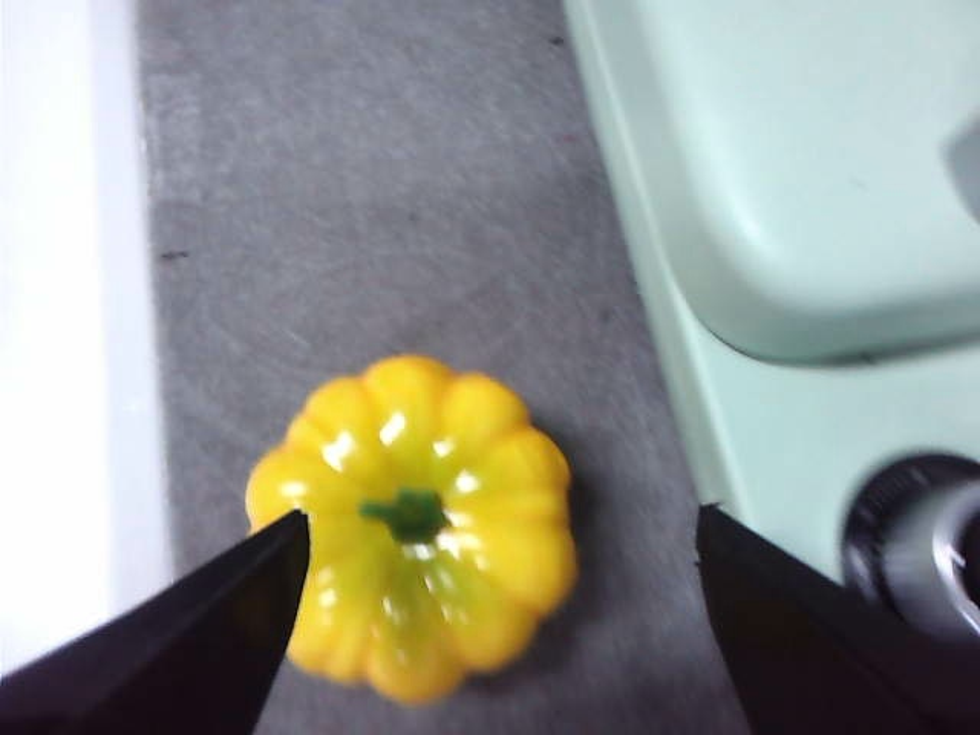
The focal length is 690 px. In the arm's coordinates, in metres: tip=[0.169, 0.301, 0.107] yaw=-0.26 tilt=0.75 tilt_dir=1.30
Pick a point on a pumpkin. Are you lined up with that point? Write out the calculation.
Pumpkin: at (411, 521)
Going straight down, the gripper lands at: (502, 553)
Error right in the image ~ -0.020 m
Error up in the image ~ 0.007 m
Image right, in the arm's axes = (cos(yaw), sin(yaw)) = (cos(-0.26), sin(-0.26)) = (0.966, -0.257)
Image up, in the arm's axes = (-sin(yaw), cos(yaw)) = (0.257, 0.966)
Move = error right * image right + error up * image up = -0.020 * (0.966, -0.257) + 0.007 * (0.257, 0.966) = (-0.018, 0.012) m
Goal = tip + move = (0.169, 0.301) + (-0.018, 0.012) = (0.151, 0.313) m
Length of the move = sqrt((-0.018)**2 + 0.012**2) = 0.022 m
Lined up (within 0.02 m)? 0.022 >= 0.02, so no
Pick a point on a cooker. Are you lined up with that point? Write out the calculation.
Cooker: at (914, 544)
Going straight down, the gripper lands at: (502, 553)
Error right in the image ~ 0.082 m
Error up in the image ~ 0.001 m
Image right, in the arm's axes = (cos(yaw), sin(yaw)) = (cos(-0.26), sin(-0.26)) = (0.966, -0.257)
Image up, in the arm's axes = (-sin(yaw), cos(yaw)) = (0.257, 0.966)
Move = error right * image right + error up * image up = 0.082 * (0.966, -0.257) + 0.001 * (0.257, 0.966) = (0.079, -0.020) m
Goal = tip + move = (0.169, 0.301) + (0.079, -0.020) = (0.248, 0.281) m
Length of the move = sqrt(0.079**2 + (-0.020)**2) = 0.081 m
Lined up (within 0.02 m)? 0.081 >= 0.02, so no
